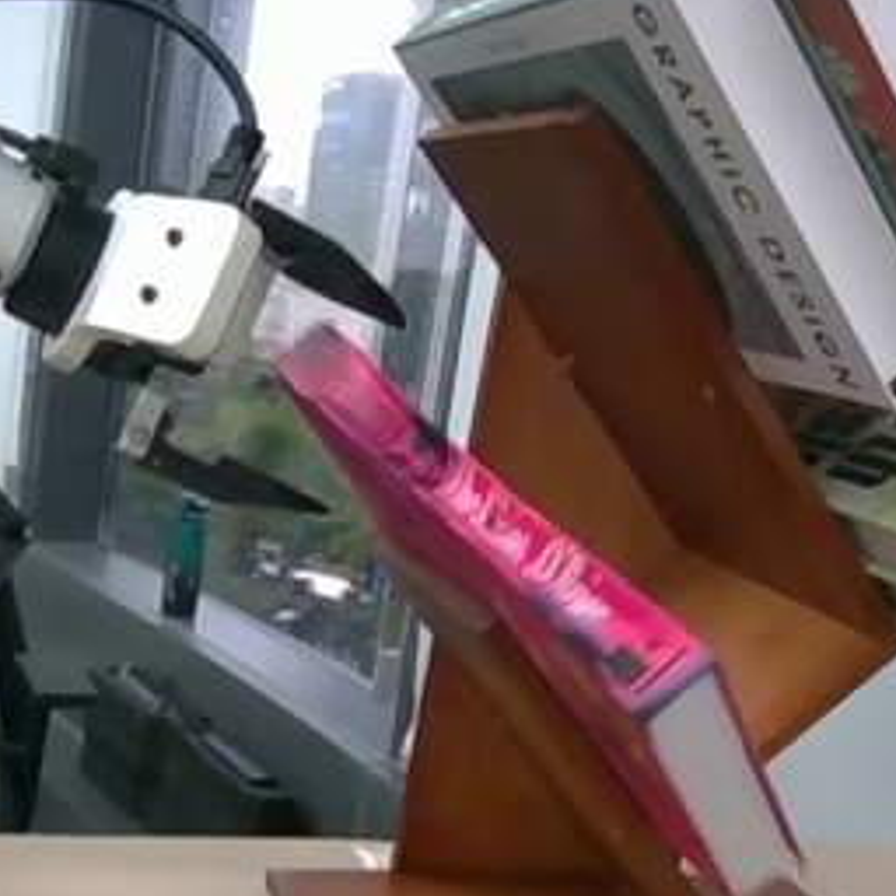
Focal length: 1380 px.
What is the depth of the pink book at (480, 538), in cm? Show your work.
Physical size ≈ 25.4 cm
Endpoints: (292, 349), (796, 854)
Size in the image = √((796 - 292)² + (854 - 349)²) = 713 px
Distance = focal length · physical size / size in the image = 1380 · 25.4 / 713 = 49.2 cm
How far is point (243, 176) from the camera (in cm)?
47.9
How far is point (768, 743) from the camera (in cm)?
56.5
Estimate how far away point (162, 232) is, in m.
0.464
